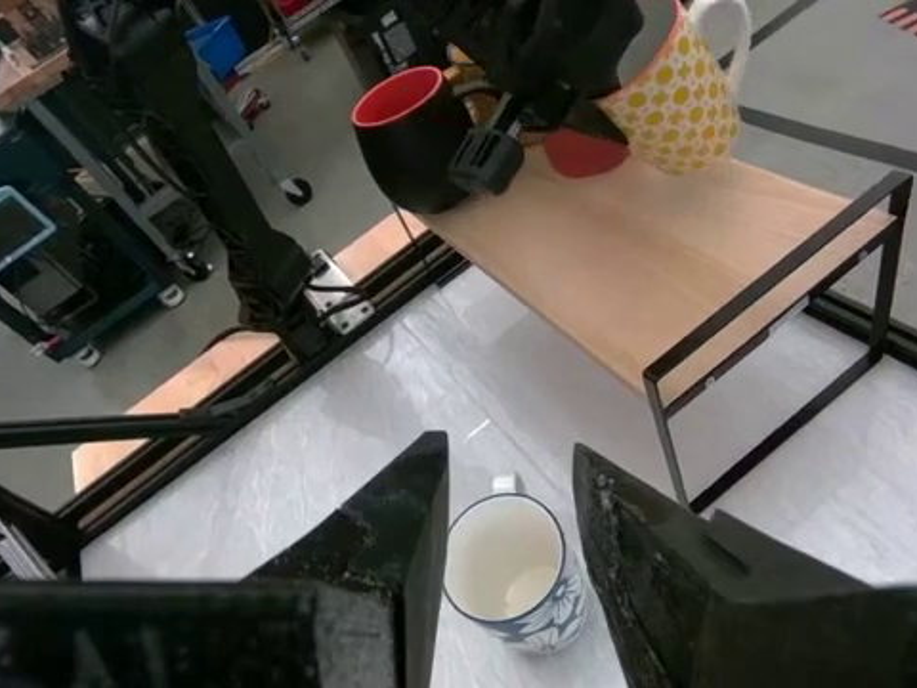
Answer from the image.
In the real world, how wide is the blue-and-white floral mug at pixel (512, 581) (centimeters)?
7.5 centimetres
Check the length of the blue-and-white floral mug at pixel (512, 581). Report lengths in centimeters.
11.4 centimetres
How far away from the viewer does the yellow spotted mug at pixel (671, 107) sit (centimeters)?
41.0 centimetres
